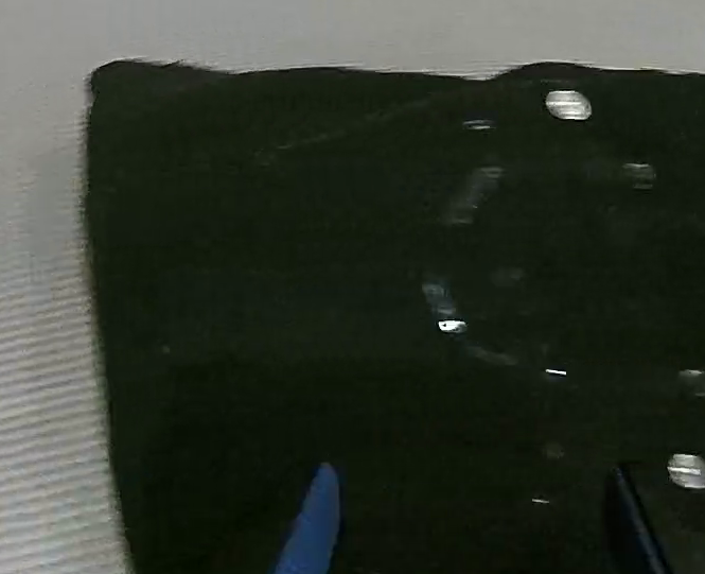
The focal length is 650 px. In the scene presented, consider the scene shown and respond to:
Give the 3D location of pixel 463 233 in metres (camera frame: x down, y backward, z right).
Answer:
(-0.014, -0.175, 0.030)

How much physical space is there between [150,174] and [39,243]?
48mm

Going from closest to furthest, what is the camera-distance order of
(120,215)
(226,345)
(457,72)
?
(226,345), (120,215), (457,72)

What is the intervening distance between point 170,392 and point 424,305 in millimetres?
67

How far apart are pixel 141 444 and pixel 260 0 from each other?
22.2 cm

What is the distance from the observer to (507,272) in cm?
17.1

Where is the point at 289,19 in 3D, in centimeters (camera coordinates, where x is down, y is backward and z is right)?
(-12.3, -28.7, -3.2)

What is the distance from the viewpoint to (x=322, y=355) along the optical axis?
0.507ft

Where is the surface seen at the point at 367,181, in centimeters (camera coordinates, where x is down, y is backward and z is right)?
(-2.9, -18.1, 0.4)

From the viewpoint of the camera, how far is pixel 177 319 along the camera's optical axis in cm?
16.0

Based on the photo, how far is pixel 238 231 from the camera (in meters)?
0.172

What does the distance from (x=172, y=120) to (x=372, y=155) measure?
0.204 ft

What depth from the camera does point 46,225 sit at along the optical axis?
0.198 m

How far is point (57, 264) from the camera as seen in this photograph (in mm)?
192

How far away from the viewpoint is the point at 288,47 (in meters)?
0.275

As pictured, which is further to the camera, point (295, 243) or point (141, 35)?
point (141, 35)

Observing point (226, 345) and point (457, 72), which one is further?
point (457, 72)

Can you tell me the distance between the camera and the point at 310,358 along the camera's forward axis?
6.06 inches

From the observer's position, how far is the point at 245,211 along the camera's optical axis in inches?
6.87

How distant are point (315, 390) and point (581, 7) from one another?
33.4cm

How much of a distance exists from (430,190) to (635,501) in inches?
4.26

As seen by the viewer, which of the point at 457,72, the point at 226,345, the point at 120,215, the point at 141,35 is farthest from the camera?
the point at 457,72

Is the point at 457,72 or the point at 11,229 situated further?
the point at 457,72
